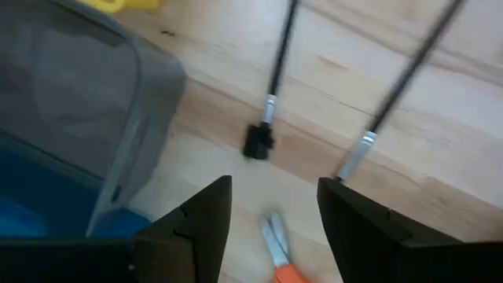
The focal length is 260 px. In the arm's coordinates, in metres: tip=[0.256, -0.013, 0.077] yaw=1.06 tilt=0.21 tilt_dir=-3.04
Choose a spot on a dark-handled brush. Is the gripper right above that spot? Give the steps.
Dark-handled brush: pixel (259, 141)
Where the gripper would land: (279, 145)
Error right in the picture ≈ -0.016 m
Error up in the picture ≈ 0.002 m
Picture right, in the arm's axes = (cos(yaw), sin(yaw)) = (cos(1.06), sin(1.06)) = (0.489, 0.872)
Picture up, in the arm's axes = (-sin(yaw), cos(yaw)) = (-0.872, 0.489)
Move = error right × picture right + error up × picture up = -0.016 × (0.489, 0.872) + 0.002 × (-0.872, 0.489) = (-0.010, -0.013) m
Goal = tip + move = (0.256, -0.013) + (-0.010, -0.013) = (0.246, -0.026) m
Distance to move = √((-0.010)² + (-0.013)²) = 0.016 m
Lined up (within 0.02 m)? 0.016 < 0.02, so yes
